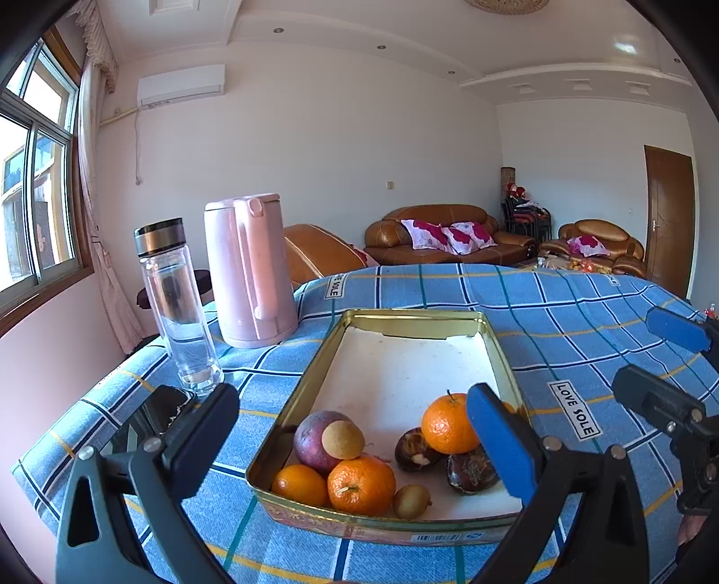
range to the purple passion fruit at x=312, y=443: 7 inches
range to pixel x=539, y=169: 126 inches
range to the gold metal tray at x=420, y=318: 15 inches
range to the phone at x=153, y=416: 10 inches
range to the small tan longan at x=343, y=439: 6 inches
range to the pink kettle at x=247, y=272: 14 inches
